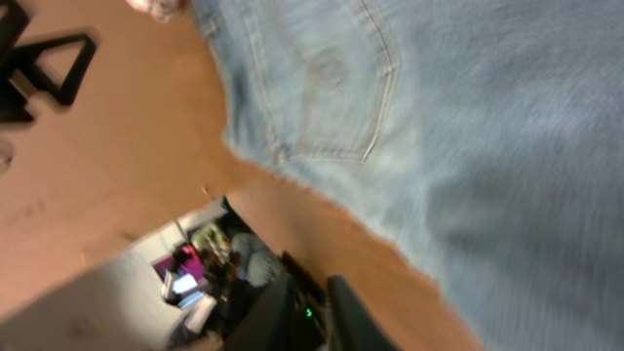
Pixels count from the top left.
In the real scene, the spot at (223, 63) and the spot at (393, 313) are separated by 29 cm, point to point.
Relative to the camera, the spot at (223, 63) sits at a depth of 31 cm.
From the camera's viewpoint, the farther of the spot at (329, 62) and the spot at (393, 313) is the spot at (393, 313).
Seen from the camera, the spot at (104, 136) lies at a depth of 75 cm.
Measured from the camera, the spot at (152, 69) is 77 cm away.
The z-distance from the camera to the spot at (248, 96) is 30 cm.
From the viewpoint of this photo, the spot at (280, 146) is 29 cm away.
